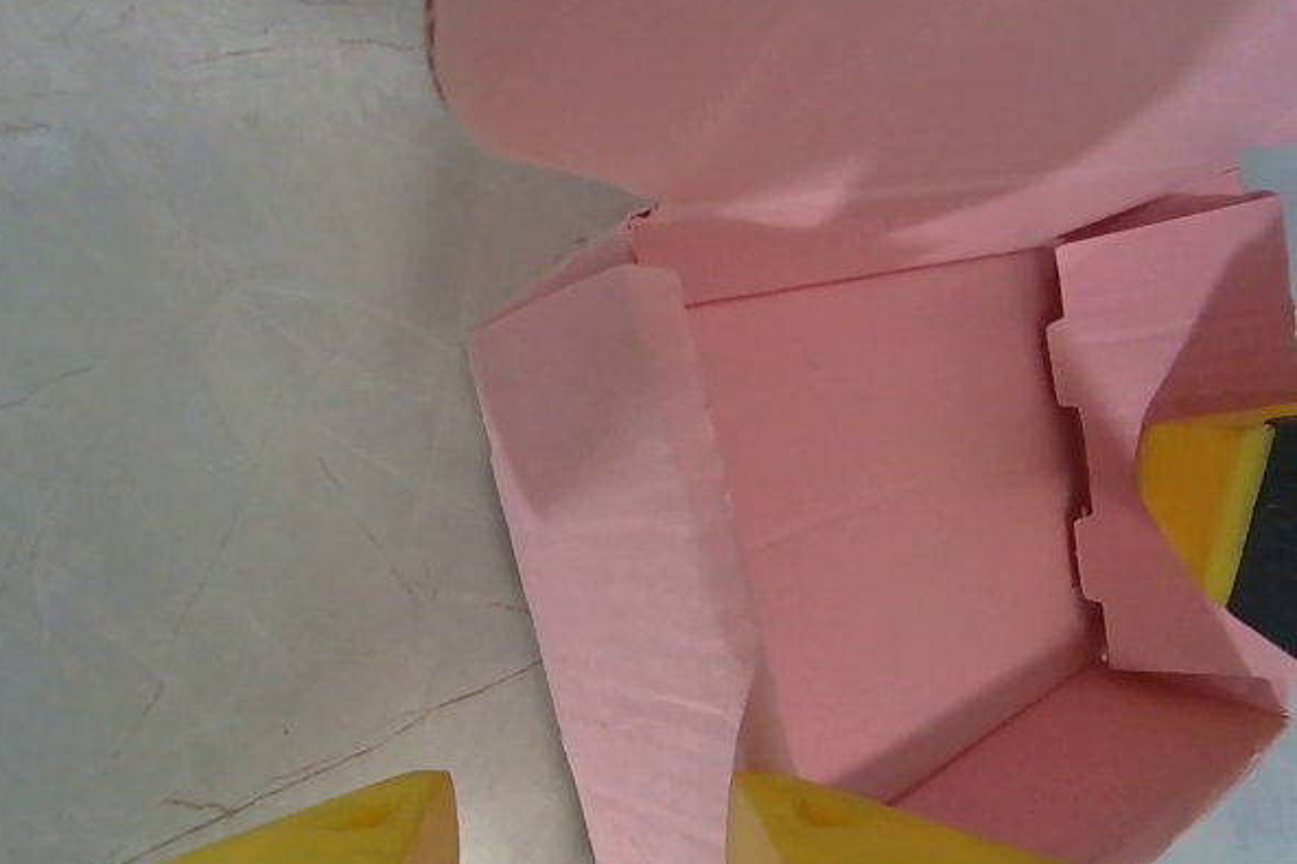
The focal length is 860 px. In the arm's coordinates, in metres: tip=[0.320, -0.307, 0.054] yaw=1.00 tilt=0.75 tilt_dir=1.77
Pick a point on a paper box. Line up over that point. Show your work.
Paper box: pixel (795, 464)
Where the gripper would land: (461, 757)
Gap right in the image ≈ 0.062 m
Gap up in the image ≈ 0.042 m
Image right, in the arm's axes = (cos(yaw), sin(yaw)) = (cos(1.00), sin(1.00)) = (0.540, 0.841)
Image up, in the arm's axes = (-sin(yaw), cos(yaw)) = (-0.841, 0.540)
Move = gap right · image right + gap up · image up = 0.062 · (0.540, 0.841) + 0.042 · (-0.841, 0.540) = (-0.002, 0.075) m
Target = tip + move = (0.320, -0.307) + (-0.002, 0.075) = (0.318, -0.232) m
Distance to move = √((-0.002)² + 0.075²) = 0.075 m
Lined up before moving (within 0.02 m)? 0.075 ≥ 0.02, so no
